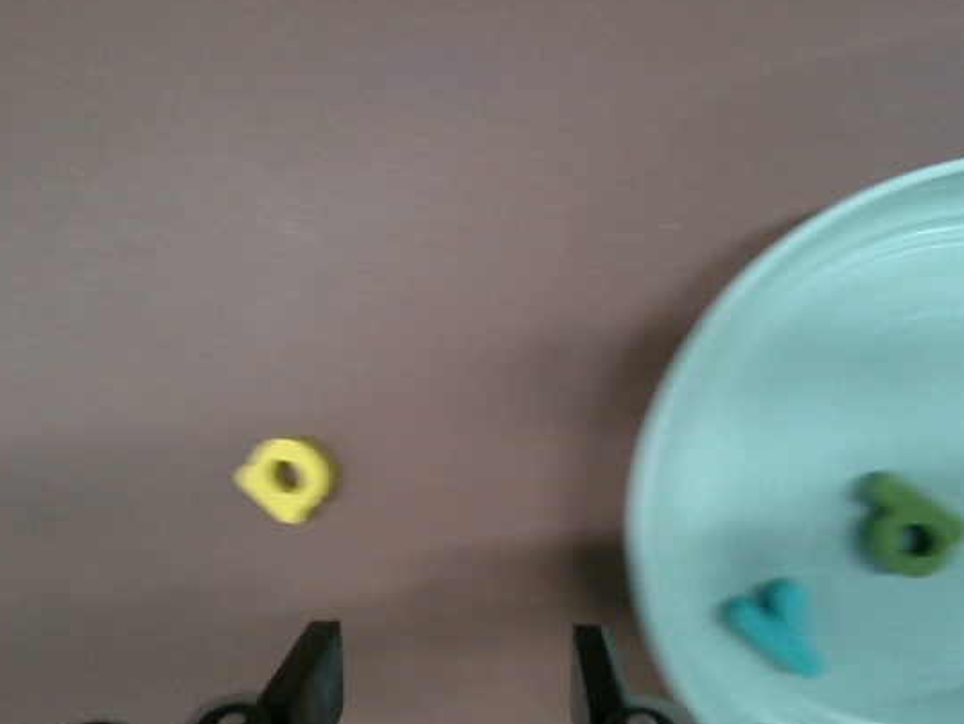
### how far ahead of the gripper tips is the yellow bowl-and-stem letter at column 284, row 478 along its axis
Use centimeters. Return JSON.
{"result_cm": 7.0}

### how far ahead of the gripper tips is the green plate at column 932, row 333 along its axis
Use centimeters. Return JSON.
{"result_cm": 4.6}

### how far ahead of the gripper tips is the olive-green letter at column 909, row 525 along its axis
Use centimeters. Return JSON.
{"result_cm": 5.1}

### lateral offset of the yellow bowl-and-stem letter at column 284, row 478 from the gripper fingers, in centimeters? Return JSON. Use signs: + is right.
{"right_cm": -6.1}

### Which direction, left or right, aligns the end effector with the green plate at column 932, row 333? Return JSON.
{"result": "right"}

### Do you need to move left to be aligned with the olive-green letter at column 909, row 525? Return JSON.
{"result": false}

